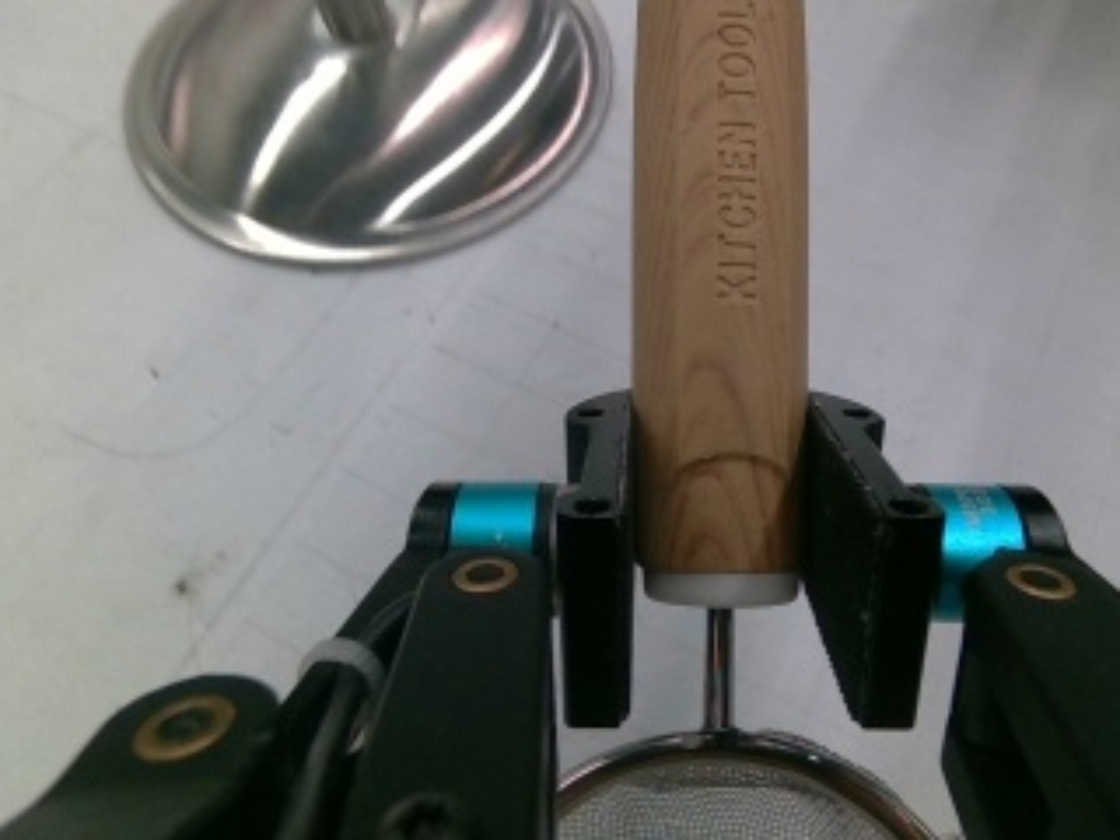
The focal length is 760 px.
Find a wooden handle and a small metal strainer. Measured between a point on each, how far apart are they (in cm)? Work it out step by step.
Wooden handle: at (719, 96), depth: about 8.6 cm
Small metal strainer: at (722, 782), depth: about 8.5 cm
Offset across the image: about 7.7 cm
Depth offset = 8.6 - 8.5 = 0.1 cm
Straight-line distance = sqrt(offset across the image^2 + depth offset^2) = sqrt(7.7^2 + 0.1^2) = 7.7 cm
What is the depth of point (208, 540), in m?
0.175
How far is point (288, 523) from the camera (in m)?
0.178
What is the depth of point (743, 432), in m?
0.083
